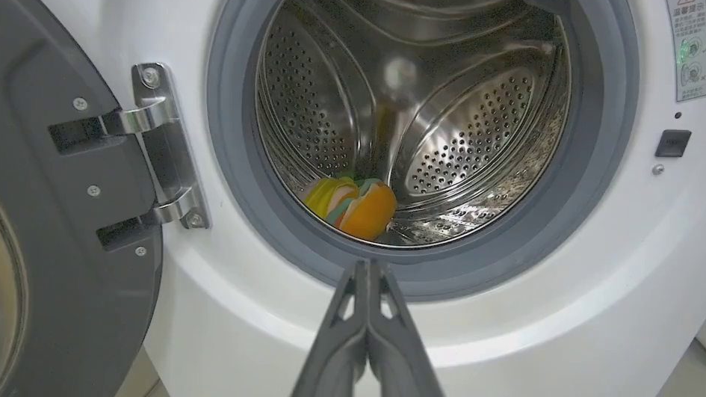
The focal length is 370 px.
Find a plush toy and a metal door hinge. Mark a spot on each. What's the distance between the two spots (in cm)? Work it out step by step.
Plush toy: at (350, 204), depth ≈ 54.1 cm
Metal door hinge: at (150, 122), depth ≈ 27.2 cm
Offset across the image ≈ 13.6 cm
Depth offset = 54.1 − 27.2 = 26.9 cm
Total distance = √(offset across the image² + depth offset²) = √(13.6² + 26.9²) = 30.1 cm
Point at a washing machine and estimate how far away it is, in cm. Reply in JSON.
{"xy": [578, 123], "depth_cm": 32.1}
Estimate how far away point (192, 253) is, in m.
0.362
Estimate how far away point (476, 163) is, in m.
0.716
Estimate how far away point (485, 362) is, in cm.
40.5
